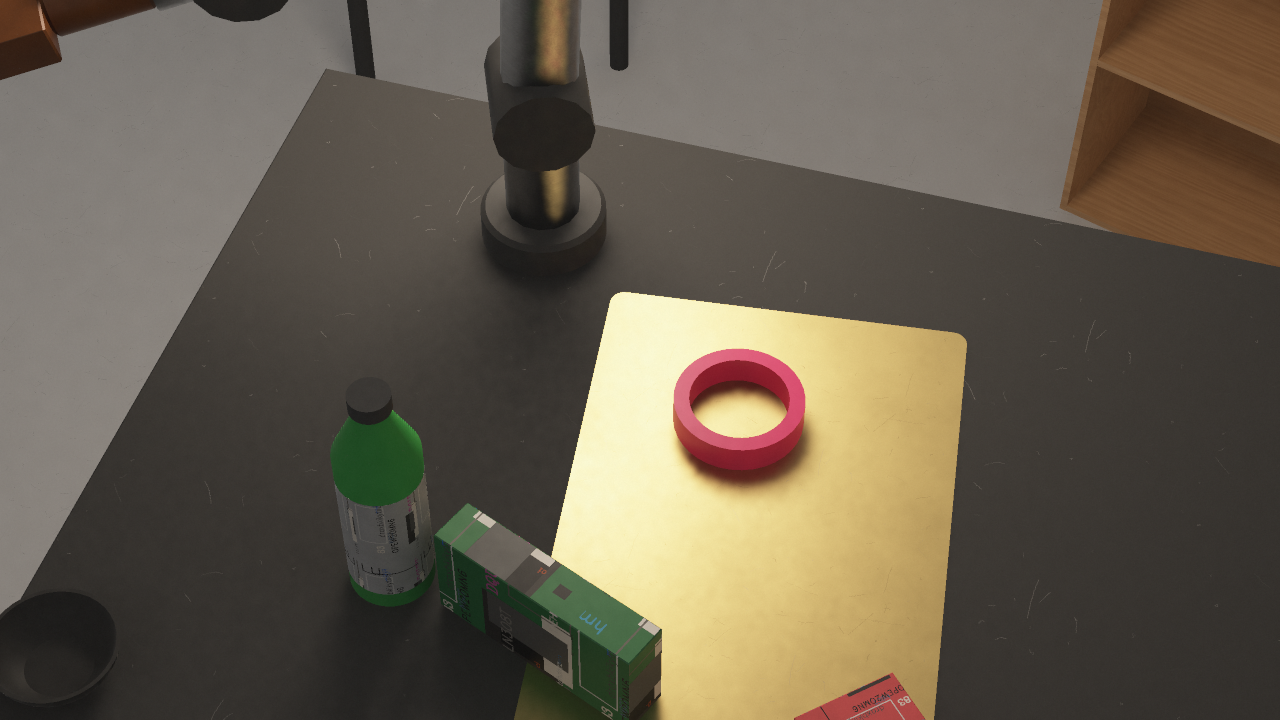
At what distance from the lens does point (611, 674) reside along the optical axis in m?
1.478

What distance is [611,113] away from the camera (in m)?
3.294

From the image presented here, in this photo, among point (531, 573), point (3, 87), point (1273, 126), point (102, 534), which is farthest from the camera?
point (3, 87)

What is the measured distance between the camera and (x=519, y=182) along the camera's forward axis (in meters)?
1.743

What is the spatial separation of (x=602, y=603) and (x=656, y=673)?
0.212 ft

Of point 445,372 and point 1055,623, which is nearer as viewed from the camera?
point 1055,623

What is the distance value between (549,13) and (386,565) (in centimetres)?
41.3

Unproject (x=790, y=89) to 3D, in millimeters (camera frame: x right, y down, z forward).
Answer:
(225, -405, 3330)

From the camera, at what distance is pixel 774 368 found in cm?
169.7

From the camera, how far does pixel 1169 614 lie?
1581mm

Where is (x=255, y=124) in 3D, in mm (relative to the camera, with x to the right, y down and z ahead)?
(-566, -346, 3275)

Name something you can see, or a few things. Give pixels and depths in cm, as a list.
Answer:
- box (549,615): 148.3 cm

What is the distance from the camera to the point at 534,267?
177.9 cm

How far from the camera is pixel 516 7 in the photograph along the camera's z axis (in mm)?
1609

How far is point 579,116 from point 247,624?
447 millimetres

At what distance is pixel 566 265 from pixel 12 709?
1.806ft

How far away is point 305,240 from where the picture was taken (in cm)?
181.6
